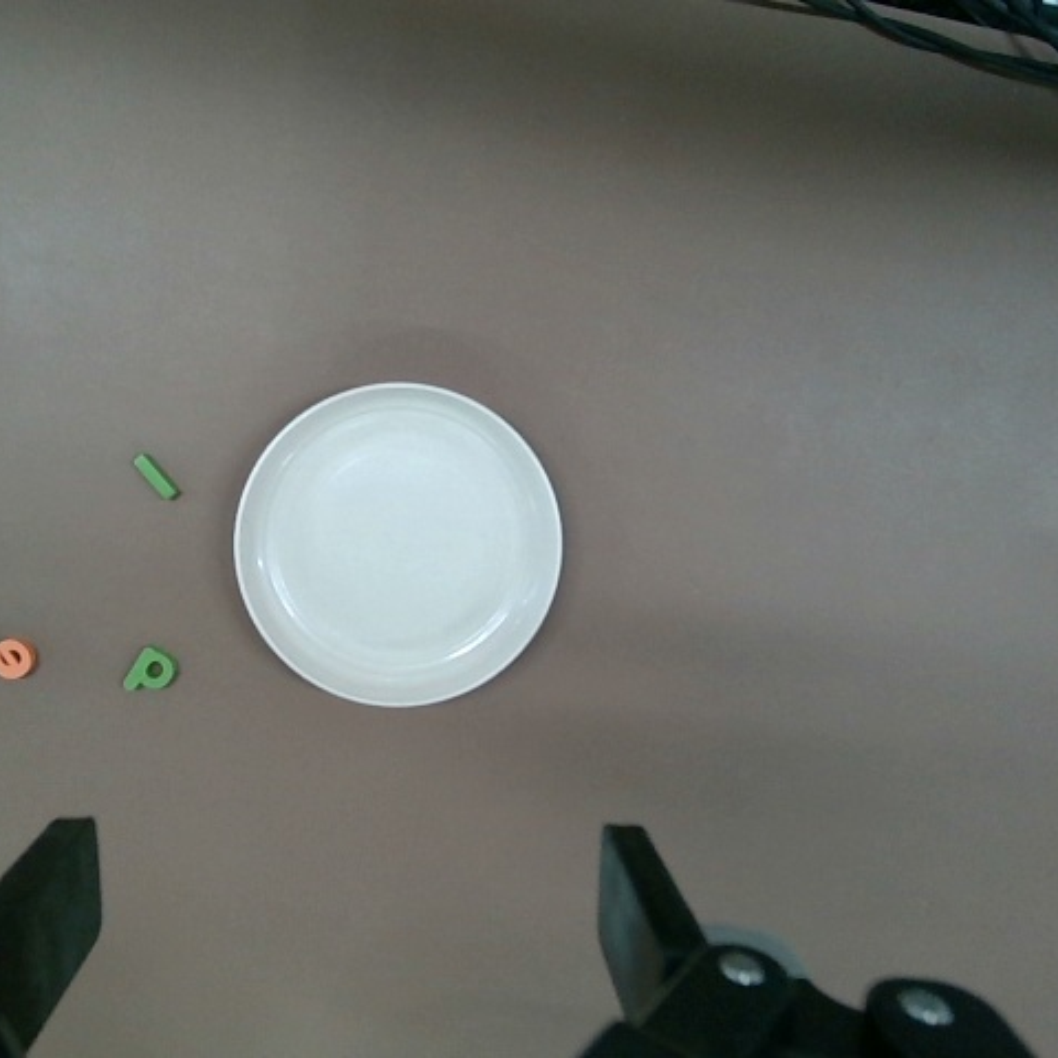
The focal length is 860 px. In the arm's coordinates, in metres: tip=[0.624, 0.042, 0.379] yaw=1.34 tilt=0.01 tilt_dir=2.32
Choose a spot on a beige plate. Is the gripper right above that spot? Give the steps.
Beige plate: at (397, 545)
Where the gripper would land: (386, 564)
Offset right in the picture ≈ 0.006 m
Offset up in the picture ≈ 0.012 m
Picture right, in the arm's axes = (cos(yaw), sin(yaw)) = (cos(1.34), sin(1.34)) = (0.229, 0.973)
Picture up, in the arm's axes = (-sin(yaw), cos(yaw)) = (-0.973, 0.229)
Move = offset right × picture right + offset up × picture up = 0.006 × (0.229, 0.973) + 0.012 × (-0.973, 0.229) = (-0.010, 0.009) m
Target = tip + move = (0.624, 0.042) + (-0.010, 0.009) = (0.614, 0.051) m
Distance to move = √((-0.010)² + 0.009²) = 0.013 m
Lined up (within 0.02 m)? 0.013 < 0.02, so yes
